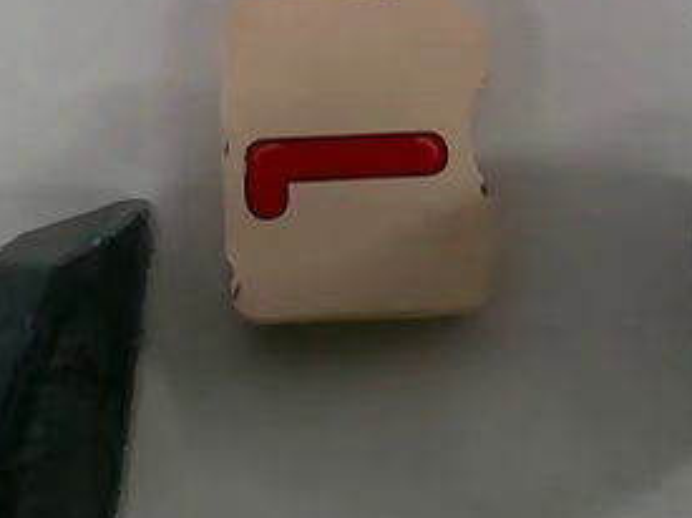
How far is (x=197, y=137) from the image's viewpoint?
4.23 inches

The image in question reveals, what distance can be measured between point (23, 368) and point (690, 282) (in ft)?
0.225

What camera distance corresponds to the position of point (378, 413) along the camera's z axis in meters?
0.103

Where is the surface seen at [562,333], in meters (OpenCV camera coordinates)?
(0.022, 0.007, 0.104)

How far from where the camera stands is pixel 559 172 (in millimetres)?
107

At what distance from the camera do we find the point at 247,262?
101 mm

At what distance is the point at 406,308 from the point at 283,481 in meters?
0.021

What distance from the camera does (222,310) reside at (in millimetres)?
105

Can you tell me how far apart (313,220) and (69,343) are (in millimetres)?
32

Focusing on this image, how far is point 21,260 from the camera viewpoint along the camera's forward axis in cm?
8.3

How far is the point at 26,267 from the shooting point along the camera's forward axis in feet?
0.268

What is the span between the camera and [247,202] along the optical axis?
0.102 metres

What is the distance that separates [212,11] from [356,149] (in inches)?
0.93

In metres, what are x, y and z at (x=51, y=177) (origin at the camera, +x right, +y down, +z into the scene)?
(-0.032, -0.009, 0.107)

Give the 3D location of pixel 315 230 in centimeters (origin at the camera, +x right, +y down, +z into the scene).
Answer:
(-0.3, -0.3, 10.2)

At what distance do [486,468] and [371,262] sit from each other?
0.023m

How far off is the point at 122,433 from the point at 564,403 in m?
0.044

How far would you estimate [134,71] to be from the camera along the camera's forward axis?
108 millimetres
